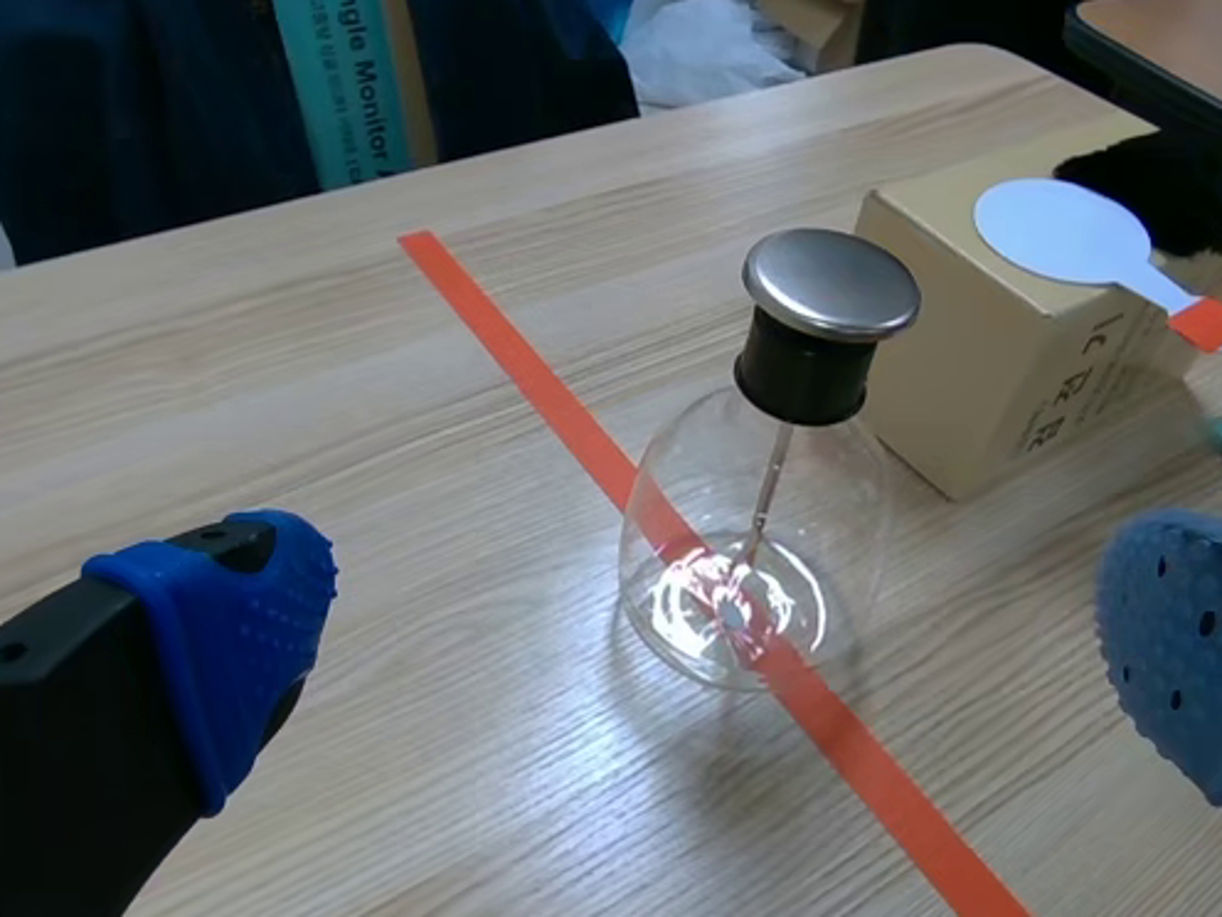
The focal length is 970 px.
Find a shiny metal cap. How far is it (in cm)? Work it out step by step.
Location: (821, 282)
Edges: (746, 257), (915, 313)
Span in pixels = √((915 - 746)² + (313 - 257)²) = 178 px
Actual span ≈ 4.8 cm
Distance = focal length × actual span / span in pixels = 970 × 4.8 / 178 = 26.2 cm
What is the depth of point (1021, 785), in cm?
33.8
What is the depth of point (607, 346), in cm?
47.8
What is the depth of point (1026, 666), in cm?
37.1
